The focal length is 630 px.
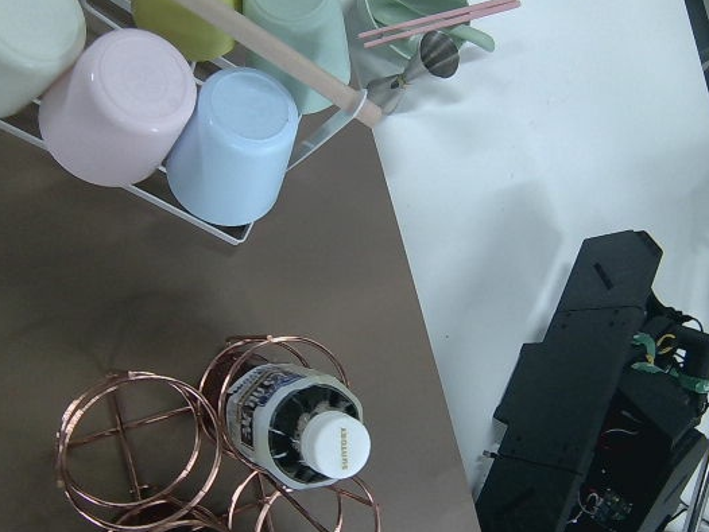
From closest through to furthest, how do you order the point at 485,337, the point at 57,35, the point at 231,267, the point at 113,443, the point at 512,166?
the point at 57,35 < the point at 113,443 < the point at 231,267 < the point at 485,337 < the point at 512,166

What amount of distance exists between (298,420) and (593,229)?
56.6 cm

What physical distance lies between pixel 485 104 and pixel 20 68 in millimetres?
549

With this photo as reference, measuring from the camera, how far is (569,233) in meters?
0.78

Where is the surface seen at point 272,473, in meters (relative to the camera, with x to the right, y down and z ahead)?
(-0.049, 0.125, 0.374)

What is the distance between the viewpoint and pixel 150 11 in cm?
39.1

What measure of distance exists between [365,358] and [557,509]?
0.25m

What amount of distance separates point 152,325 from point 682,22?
876 mm

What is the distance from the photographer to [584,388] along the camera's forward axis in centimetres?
65.5

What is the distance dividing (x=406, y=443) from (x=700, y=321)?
0.55 meters

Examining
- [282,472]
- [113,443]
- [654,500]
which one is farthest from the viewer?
[654,500]

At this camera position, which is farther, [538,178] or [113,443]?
[538,178]

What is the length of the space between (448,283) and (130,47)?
444 mm

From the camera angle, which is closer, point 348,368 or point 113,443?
point 113,443

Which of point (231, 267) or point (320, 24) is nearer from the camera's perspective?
point (320, 24)

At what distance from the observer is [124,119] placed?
333 mm

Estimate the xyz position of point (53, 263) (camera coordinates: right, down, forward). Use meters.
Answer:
(-0.212, -0.002, 0.448)

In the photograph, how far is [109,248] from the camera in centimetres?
46.5

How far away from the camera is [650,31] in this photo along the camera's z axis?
88.9 cm

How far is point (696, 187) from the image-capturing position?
0.89m

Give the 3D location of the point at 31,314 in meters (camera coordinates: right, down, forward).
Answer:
(-0.222, 0.034, 0.438)

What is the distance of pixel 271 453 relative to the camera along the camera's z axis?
36.7 cm

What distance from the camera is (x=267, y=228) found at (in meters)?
0.51
